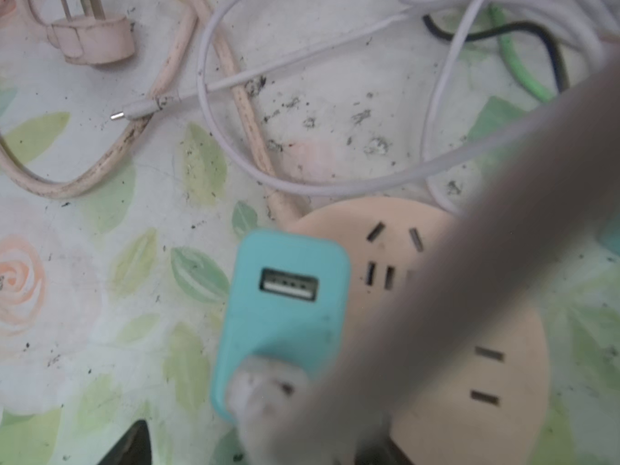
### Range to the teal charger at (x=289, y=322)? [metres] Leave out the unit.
0.064

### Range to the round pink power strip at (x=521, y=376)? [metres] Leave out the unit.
0.106

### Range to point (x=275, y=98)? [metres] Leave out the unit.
0.161

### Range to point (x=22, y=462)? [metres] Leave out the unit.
0.115

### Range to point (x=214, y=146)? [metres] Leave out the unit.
0.155

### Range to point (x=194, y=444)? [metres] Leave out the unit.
0.121

